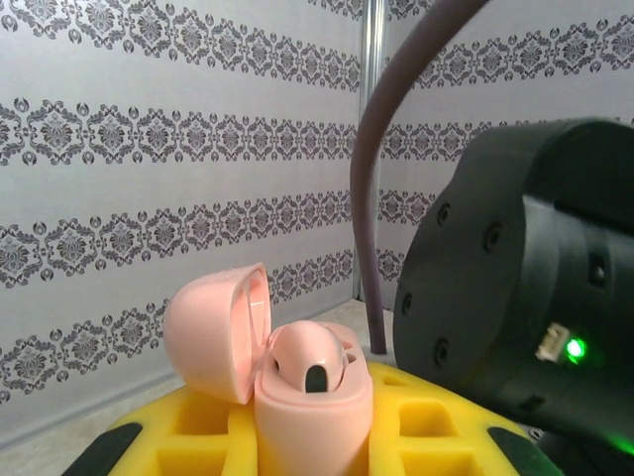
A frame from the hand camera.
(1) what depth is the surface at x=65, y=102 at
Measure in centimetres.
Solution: Close to 44.2 cm.
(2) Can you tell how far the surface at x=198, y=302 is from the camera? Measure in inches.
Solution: Maybe 2.6 in.
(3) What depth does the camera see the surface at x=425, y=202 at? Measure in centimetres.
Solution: About 78.3 cm from the camera.
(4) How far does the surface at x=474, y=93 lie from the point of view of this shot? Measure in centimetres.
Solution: Close to 68.3 cm.
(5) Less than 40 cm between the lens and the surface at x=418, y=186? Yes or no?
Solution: No.
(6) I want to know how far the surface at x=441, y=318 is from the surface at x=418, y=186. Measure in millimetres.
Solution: They're about 732 mm apart.
